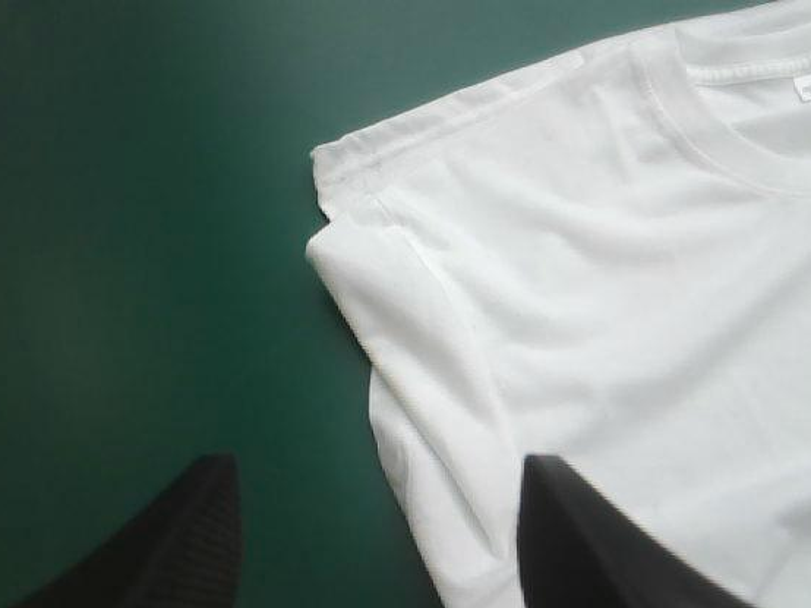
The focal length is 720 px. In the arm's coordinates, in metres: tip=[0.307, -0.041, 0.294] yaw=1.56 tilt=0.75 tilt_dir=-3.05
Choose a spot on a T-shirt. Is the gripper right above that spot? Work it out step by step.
T-shirt: at (581, 260)
Spot straight below the gripper: (428, 566)
Error right in the image ≈ 0.083 m
Error up in the image ≈ 0.145 m
Image right, in the arm's axes = (cos(yaw), sin(yaw)) = (cos(1.56), sin(1.56)) = (0.011, 1.000)
Image up, in the arm's axes = (-sin(yaw), cos(yaw)) = (-1.000, 0.011)
Move = error right × image right + error up × image up = 0.083 × (0.011, 1.000) + 0.145 × (-1.000, 0.011) = (-0.144, 0.085) m
Target = tip + move = (0.307, -0.041) + (-0.144, 0.085) = (0.163, 0.044) m
Length of the move = √((-0.144)² + 0.085²) = 0.167 m
Lined up (within 0.02 m)? 0.167 ≥ 0.02, so no
